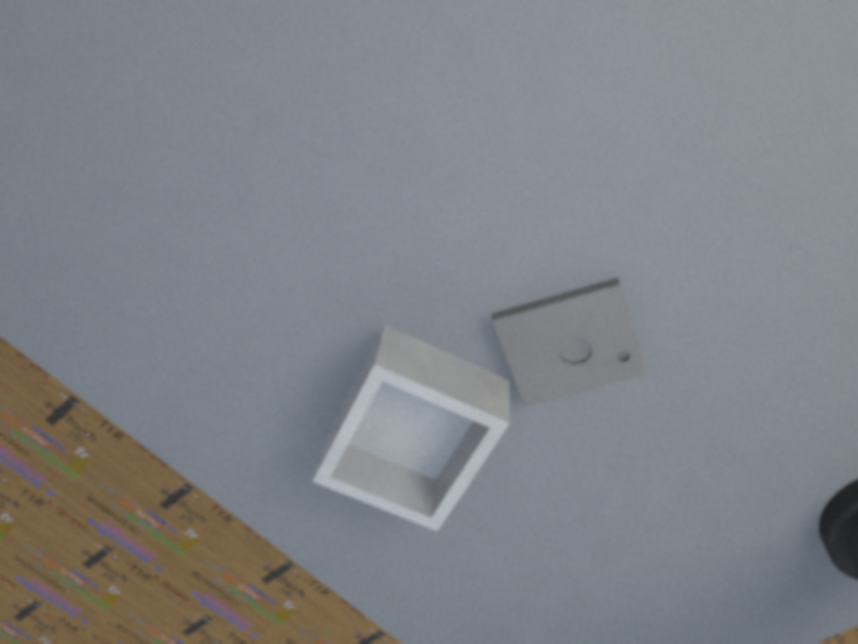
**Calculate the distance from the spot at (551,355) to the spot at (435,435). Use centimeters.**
about 9.7 cm

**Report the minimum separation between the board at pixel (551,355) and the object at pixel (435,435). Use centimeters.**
about 0.5 cm

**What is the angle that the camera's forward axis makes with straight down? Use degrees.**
about 30°

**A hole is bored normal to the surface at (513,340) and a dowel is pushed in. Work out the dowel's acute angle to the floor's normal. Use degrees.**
about 0°

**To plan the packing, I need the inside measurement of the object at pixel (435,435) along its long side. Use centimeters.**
about 8.2 cm

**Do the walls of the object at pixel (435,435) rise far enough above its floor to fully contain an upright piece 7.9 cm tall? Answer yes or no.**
no

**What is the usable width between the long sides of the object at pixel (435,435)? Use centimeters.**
about 7.0 cm

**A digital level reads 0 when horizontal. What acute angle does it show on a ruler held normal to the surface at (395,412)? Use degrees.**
about 90°

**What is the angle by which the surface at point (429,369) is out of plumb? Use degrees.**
about 0°

